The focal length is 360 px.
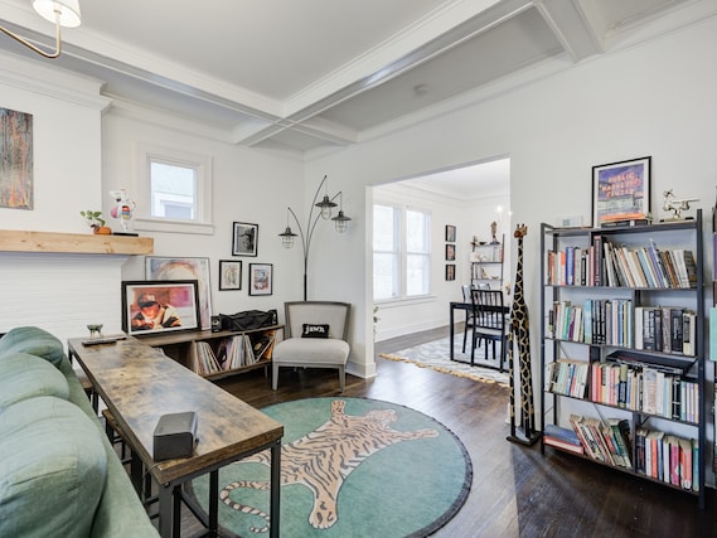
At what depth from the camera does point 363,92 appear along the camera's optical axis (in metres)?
3.18

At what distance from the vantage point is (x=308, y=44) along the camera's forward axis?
260 centimetres

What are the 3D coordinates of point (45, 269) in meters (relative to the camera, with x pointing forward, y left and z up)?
(2.83, 2.49, 0.00)

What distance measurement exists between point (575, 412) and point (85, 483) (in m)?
2.88

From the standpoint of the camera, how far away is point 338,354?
3.63m

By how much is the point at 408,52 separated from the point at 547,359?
2.43 meters

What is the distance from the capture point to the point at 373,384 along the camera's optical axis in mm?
3909

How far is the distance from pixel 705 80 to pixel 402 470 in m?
2.97

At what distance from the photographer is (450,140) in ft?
11.2

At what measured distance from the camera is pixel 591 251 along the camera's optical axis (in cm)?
236

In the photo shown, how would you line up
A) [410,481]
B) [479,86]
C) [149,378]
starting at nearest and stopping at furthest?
[149,378]
[410,481]
[479,86]

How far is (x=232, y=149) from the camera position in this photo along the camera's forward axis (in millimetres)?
4212

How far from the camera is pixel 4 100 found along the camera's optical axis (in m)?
2.65

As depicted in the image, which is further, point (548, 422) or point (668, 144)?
point (548, 422)

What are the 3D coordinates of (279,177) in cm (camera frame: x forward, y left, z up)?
(464, 103, 118)

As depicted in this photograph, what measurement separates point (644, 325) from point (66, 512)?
8.82 ft

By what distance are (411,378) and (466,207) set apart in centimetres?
494

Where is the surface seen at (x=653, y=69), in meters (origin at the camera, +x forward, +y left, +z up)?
(2.34, -1.87, 1.26)

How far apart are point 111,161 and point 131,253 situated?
95 centimetres

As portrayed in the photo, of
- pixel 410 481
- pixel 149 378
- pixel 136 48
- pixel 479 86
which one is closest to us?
pixel 149 378

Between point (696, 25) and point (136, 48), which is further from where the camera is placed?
point (136, 48)

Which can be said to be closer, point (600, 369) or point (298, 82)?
point (600, 369)

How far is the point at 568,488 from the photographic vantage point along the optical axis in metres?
2.14
